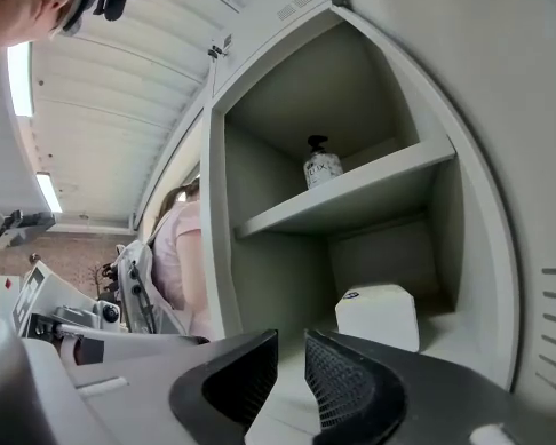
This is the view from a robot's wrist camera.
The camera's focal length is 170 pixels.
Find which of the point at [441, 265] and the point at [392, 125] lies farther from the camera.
point at [392, 125]
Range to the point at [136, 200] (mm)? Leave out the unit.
2998
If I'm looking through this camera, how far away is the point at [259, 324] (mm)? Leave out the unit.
240
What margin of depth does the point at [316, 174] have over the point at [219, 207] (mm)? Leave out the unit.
59
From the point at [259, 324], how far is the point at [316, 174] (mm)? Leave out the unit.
263
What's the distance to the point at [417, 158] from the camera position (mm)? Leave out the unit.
120
